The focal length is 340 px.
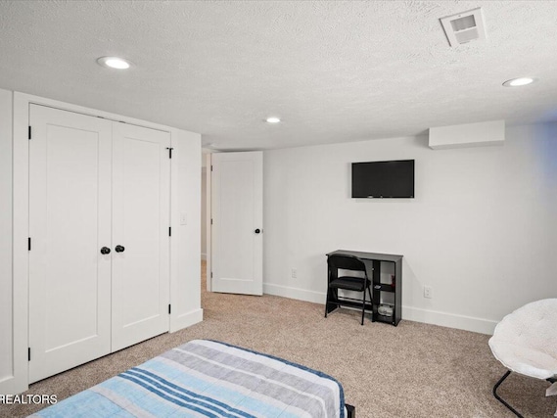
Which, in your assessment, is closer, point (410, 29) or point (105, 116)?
point (410, 29)

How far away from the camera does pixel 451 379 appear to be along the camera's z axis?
2.70m

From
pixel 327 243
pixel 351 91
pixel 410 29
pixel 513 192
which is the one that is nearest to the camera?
pixel 410 29

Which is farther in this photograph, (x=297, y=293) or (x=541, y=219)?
(x=297, y=293)

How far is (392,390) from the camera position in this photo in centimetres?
255

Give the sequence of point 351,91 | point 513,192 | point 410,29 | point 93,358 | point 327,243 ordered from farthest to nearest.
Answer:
point 327,243
point 513,192
point 93,358
point 351,91
point 410,29

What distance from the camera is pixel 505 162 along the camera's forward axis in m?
3.62

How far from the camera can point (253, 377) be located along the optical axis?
167cm

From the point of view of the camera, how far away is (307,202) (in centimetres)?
496

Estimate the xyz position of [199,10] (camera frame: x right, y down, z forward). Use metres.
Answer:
(-0.34, -0.84, 1.43)

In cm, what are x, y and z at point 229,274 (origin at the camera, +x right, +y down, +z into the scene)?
(-76, 102, 521)

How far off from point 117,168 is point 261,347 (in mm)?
2206

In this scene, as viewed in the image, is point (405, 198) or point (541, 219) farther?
point (405, 198)

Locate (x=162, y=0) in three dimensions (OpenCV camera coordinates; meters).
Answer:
(-0.47, -0.84, 1.36)

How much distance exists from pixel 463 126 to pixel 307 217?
7.60ft

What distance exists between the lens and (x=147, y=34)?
64.1 inches

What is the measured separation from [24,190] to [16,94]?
2.34ft

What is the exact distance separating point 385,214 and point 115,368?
11.1 feet

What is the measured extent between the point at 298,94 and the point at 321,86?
232 mm

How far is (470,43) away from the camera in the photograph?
5.64ft

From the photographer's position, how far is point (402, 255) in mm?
4211

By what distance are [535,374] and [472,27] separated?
189 centimetres

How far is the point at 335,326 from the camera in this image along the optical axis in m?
3.87
